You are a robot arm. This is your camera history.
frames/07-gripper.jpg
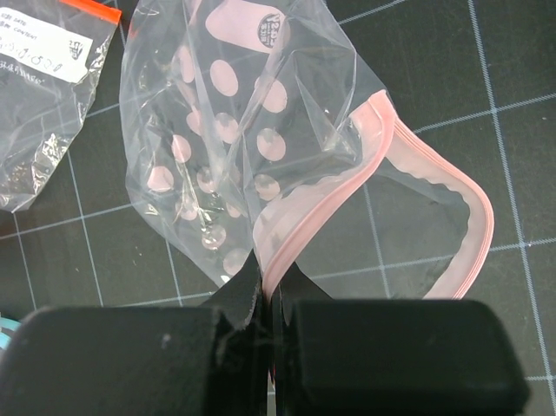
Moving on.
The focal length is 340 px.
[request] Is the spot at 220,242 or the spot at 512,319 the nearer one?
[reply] spot at 512,319
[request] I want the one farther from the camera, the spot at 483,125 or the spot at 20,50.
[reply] spot at 20,50
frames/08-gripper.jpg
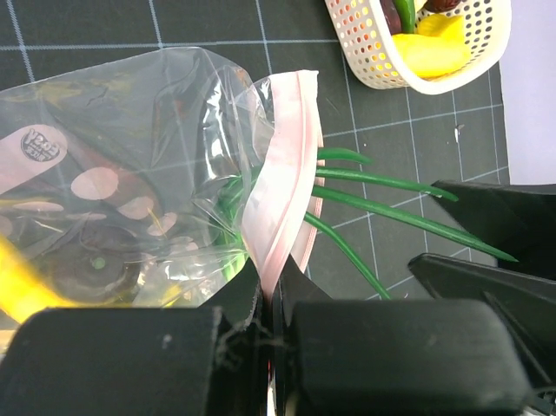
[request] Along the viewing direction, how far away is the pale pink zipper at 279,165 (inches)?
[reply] 4.4
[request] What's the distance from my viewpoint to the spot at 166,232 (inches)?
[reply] 11.6
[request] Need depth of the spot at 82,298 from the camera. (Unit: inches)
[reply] 10.6
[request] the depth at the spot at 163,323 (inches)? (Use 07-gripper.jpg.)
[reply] 1.3
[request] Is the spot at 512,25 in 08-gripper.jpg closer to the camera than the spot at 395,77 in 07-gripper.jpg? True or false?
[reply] false
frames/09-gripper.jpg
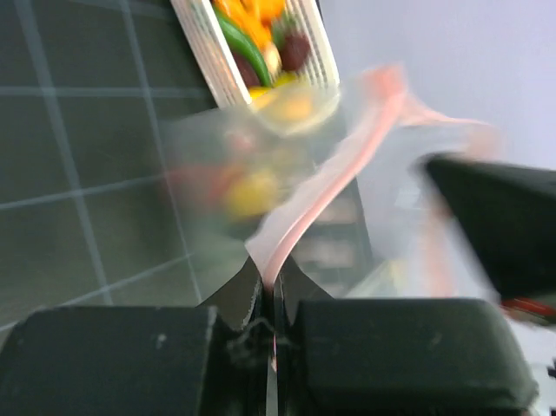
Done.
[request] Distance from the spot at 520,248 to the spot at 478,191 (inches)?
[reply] 1.4
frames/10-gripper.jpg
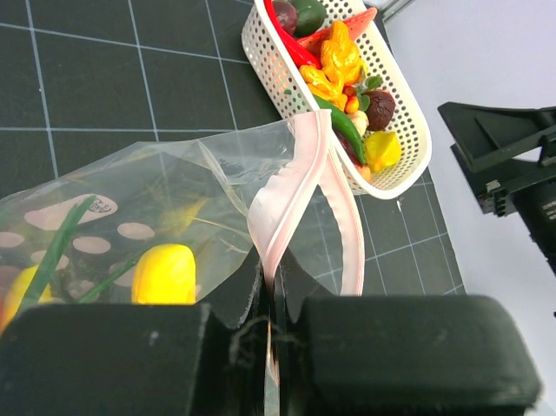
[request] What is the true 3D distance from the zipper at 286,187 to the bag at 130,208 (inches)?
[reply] 9.5
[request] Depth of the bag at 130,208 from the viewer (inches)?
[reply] 12.5
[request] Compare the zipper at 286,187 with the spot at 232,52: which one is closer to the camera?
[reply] zipper at 286,187
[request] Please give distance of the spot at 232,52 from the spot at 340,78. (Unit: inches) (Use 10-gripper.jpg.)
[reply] 6.4
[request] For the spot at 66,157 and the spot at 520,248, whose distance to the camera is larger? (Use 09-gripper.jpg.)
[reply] spot at 66,157
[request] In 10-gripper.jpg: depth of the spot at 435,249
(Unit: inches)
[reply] 26.0
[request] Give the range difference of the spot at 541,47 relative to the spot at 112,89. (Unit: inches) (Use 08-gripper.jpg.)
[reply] 10.9
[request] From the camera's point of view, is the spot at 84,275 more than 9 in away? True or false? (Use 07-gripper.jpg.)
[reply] true
